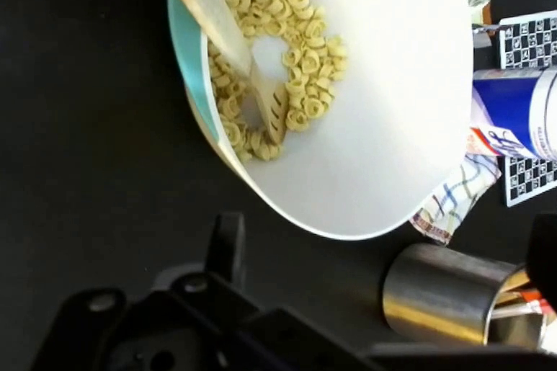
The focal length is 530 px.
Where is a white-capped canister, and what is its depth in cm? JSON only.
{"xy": [545, 108], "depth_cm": 56.2}
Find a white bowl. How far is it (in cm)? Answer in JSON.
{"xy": [357, 173], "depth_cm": 49.8}
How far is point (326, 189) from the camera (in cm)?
48.1
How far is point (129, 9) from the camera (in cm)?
44.6
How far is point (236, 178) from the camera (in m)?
0.532
